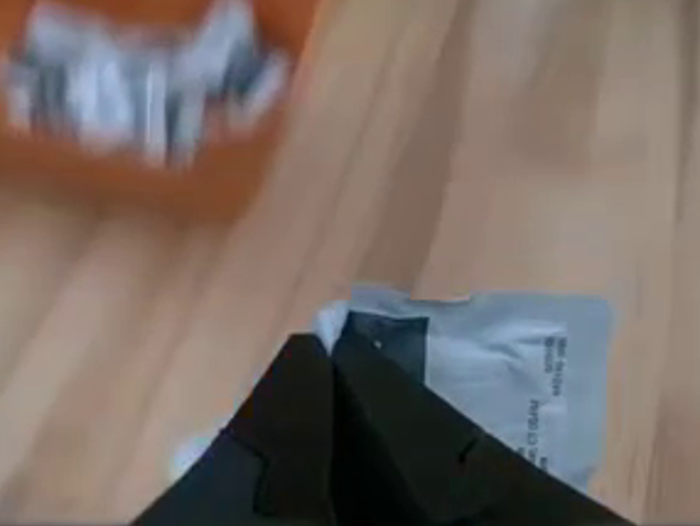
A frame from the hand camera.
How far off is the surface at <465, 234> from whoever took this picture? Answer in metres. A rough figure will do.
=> 0.39 meters
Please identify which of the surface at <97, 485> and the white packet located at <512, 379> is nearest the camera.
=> the white packet located at <512, 379>
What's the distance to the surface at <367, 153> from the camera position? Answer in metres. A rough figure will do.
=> 0.41 meters
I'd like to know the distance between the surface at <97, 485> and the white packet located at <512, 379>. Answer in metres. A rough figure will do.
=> 0.22 meters
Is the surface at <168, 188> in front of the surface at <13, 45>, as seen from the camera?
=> yes
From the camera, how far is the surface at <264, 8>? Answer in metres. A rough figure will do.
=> 0.40 meters
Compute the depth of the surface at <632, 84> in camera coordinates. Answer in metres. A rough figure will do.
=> 0.47 meters
